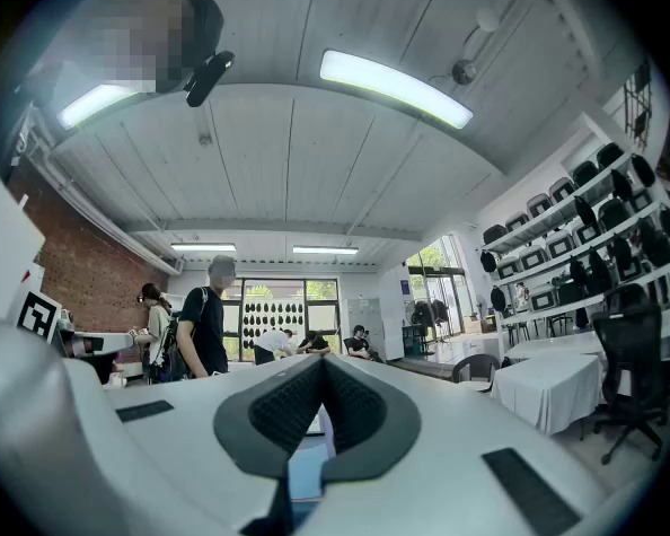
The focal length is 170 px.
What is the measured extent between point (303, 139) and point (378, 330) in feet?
13.856

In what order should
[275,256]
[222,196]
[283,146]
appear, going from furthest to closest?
1. [275,256]
2. [222,196]
3. [283,146]

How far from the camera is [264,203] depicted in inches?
91.50

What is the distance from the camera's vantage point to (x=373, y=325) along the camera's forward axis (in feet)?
13.822

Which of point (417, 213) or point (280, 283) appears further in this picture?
point (280, 283)

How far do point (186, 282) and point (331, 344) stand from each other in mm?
4447

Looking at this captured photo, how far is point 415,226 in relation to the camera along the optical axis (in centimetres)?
321.6

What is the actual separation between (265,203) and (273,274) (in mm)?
2641

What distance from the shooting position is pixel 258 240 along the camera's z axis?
3.377m

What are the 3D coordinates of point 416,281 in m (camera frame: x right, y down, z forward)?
(2.832, 0.462, 5.648)

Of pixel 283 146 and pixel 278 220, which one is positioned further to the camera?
pixel 278 220

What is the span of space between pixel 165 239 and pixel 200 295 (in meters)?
3.449

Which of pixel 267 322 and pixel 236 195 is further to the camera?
pixel 267 322

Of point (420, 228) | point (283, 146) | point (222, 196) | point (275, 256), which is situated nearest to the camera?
point (283, 146)

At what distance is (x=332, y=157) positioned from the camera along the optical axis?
172.1 centimetres

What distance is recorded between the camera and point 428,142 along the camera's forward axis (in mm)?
1524

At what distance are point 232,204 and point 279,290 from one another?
9.411 feet

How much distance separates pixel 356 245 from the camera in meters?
3.912

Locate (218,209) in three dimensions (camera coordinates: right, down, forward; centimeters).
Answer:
(-181.9, -93.2, 227.4)

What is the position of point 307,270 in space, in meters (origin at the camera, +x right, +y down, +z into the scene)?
(-0.766, 0.062, 4.692)

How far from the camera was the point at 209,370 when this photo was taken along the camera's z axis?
82.6 cm

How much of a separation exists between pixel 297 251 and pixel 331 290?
2.288 m

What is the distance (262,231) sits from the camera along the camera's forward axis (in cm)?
264.0
